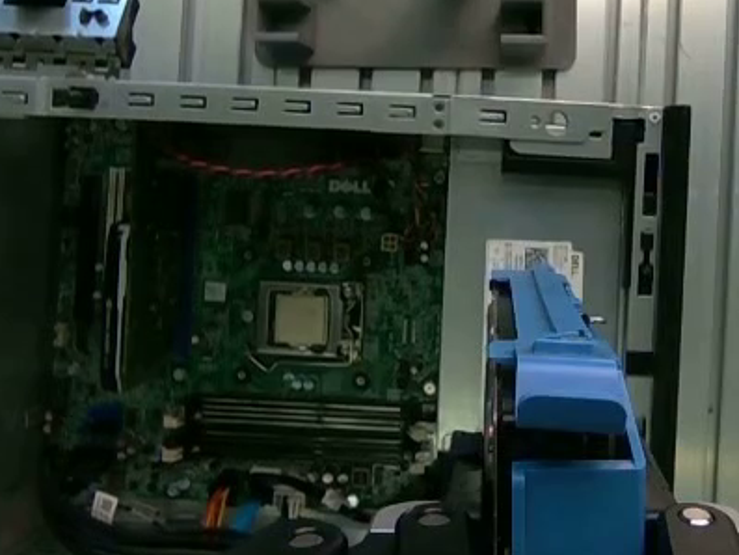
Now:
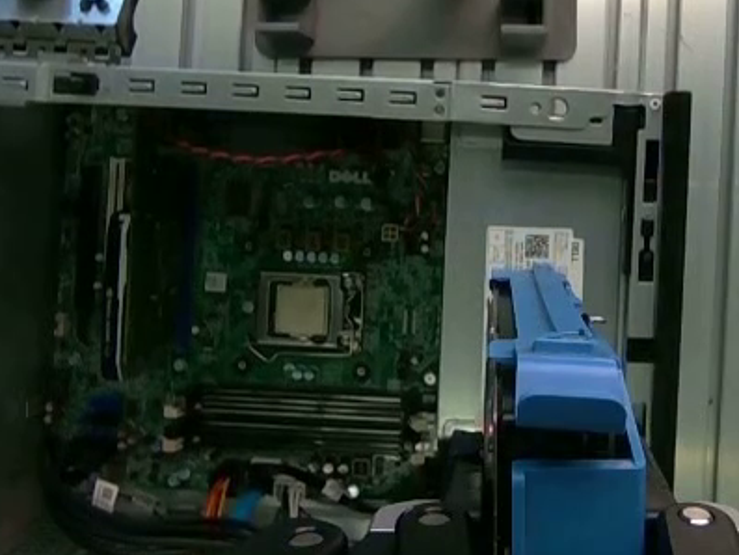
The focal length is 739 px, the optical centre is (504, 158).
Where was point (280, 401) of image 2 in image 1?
[279, 410]
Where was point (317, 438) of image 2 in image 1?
[317, 448]
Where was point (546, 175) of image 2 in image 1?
[545, 189]
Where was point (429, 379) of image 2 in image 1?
[428, 388]
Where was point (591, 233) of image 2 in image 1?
[590, 247]
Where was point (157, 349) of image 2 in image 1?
[156, 359]
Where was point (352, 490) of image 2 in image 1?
[352, 500]
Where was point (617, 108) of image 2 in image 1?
[616, 122]
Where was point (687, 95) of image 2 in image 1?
[687, 109]
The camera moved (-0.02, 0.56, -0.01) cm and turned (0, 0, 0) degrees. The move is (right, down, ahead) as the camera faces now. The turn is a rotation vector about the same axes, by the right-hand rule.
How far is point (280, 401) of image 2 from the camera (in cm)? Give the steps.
Same point in image 1: (279, 410)
Lens distortion: small
Corrected for the turn = (279, 410) rotated by (0, 0, 0) degrees = (279, 410)
Disparity in y = 410 - 401 = 9 px, too small to triangulate
Depth ≈ 45.2 cm
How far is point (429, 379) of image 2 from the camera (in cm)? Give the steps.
Same point in image 1: (428, 388)
Lens distortion: small
Corrected for the turn = (428, 388) rotated by (0, 0, 0) degrees = (428, 388)
Disparity in y = 388 - 379 = 9 px, too small to triangulate
Depth ≈ 45.3 cm
